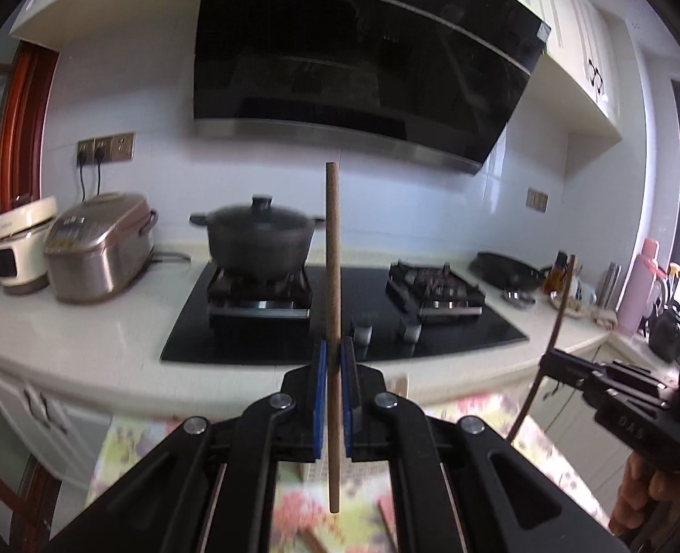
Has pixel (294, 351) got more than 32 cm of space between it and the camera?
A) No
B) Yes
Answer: B
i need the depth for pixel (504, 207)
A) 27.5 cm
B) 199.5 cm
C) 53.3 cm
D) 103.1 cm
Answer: D
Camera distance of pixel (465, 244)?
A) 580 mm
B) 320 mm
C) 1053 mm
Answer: C
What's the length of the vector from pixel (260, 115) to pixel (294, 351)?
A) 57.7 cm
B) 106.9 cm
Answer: A
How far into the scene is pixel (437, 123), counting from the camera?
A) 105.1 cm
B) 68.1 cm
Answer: B
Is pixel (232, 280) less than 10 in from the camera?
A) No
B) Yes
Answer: A
